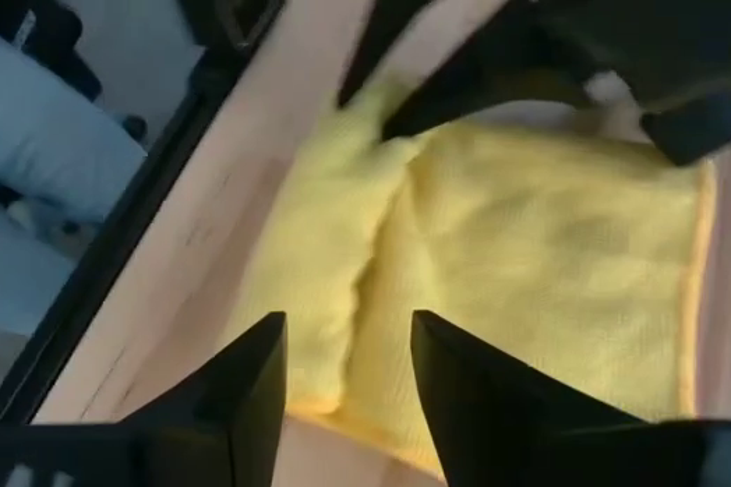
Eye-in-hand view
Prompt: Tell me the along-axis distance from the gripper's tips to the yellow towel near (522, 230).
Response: 2.8 inches or so.

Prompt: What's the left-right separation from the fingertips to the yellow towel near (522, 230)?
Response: About 2.9 inches to the right.

